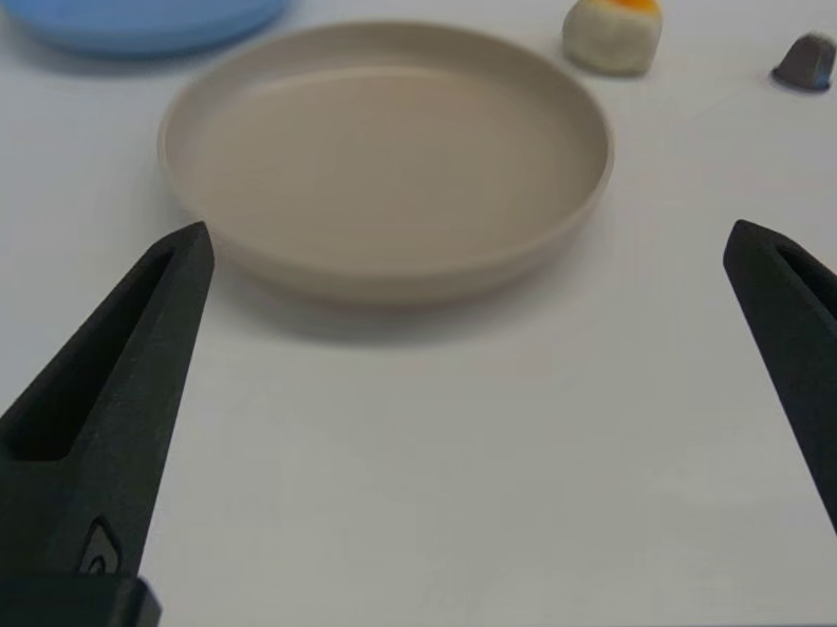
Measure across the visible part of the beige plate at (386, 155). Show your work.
Physical span ~ 20.1 cm
Edges: (160, 163), (613, 163)
Span in the image = 613 - 160 = 453 px
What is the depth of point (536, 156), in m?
0.344
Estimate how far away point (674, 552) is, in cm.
20.9
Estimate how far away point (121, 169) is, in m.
0.346
